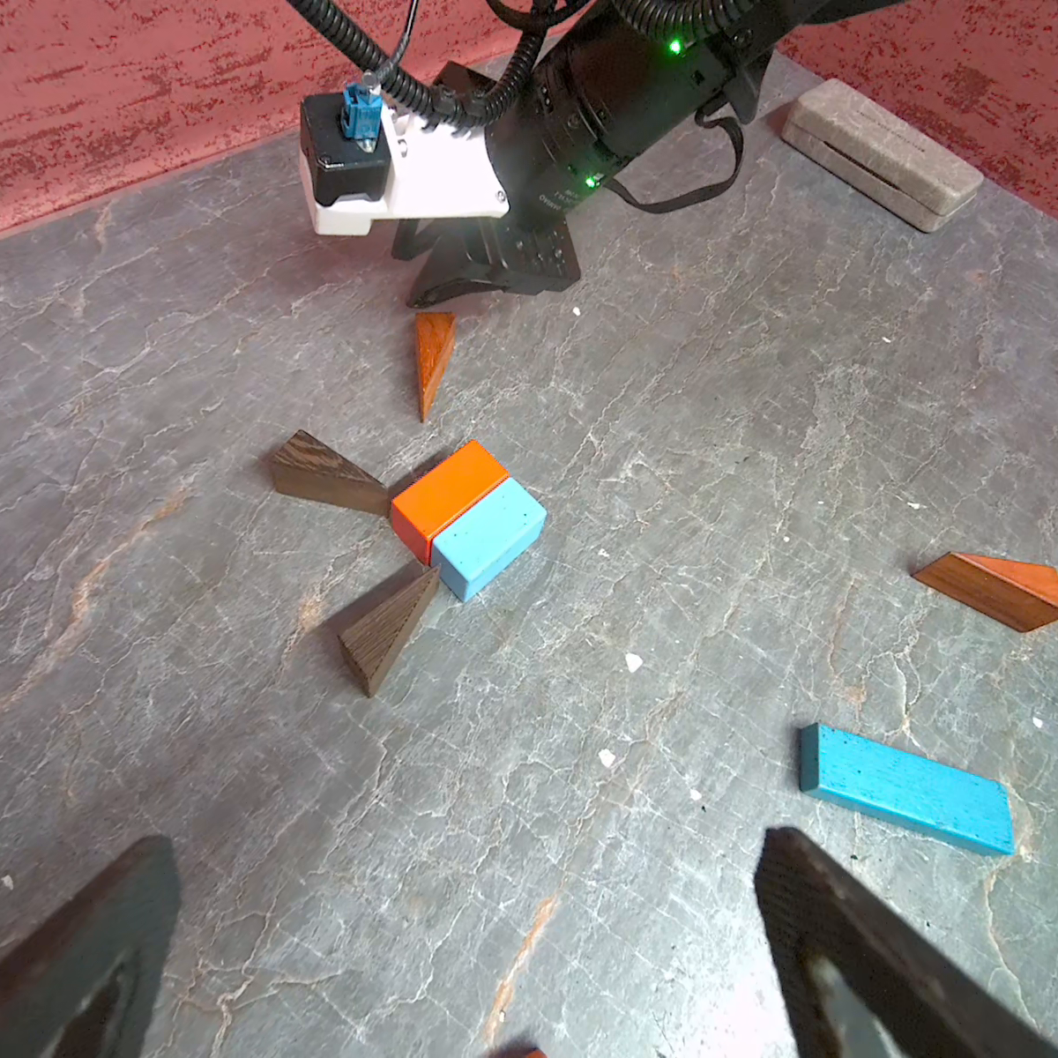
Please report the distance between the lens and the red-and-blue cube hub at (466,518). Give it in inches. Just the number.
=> 12.0
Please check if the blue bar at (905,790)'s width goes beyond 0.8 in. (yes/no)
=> yes
